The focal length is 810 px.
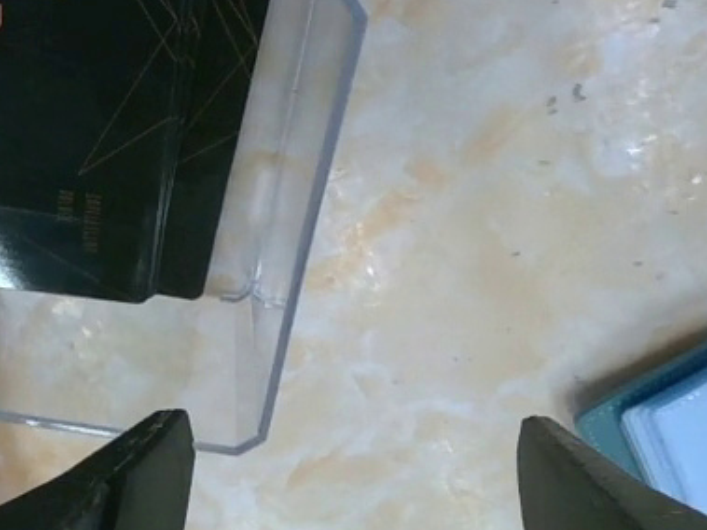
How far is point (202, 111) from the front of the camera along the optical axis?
0.19 meters

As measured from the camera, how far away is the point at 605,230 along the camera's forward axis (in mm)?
223

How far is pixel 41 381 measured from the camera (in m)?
0.23

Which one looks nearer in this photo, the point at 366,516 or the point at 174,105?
the point at 174,105

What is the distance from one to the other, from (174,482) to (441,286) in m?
0.11

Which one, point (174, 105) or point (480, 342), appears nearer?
point (174, 105)

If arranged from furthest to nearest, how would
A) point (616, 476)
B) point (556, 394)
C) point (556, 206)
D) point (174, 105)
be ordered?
point (556, 394) > point (556, 206) > point (174, 105) > point (616, 476)

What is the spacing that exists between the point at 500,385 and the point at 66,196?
5.29 inches

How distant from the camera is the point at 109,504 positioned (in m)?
0.10

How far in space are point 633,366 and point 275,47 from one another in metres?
0.14

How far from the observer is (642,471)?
247mm

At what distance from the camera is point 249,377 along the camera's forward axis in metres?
0.23

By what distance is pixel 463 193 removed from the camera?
21.3 cm

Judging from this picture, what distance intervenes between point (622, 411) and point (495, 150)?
0.299 feet

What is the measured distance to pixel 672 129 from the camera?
0.694 feet

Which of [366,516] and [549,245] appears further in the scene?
[366,516]

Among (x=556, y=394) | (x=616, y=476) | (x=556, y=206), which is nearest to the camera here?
(x=616, y=476)

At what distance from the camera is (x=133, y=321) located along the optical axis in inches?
8.65

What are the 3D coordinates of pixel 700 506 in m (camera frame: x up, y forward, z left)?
(-0.078, 0.254, -0.112)

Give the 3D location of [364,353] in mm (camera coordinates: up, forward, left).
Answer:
(-26, 232, -3)

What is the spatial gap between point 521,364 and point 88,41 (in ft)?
0.48

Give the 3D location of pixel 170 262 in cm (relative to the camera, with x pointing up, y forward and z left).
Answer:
(0.0, 20.4, 4.6)
